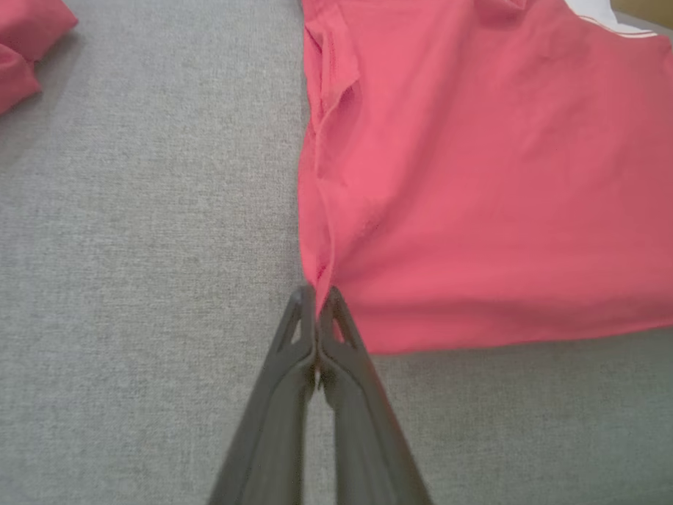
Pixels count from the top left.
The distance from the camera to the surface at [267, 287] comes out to 17cm.
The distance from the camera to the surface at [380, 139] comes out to 20cm.
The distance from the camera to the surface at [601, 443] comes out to 19cm.
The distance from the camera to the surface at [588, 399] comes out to 20cm.
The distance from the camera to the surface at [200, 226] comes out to 18cm.
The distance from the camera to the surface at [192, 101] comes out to 20cm.
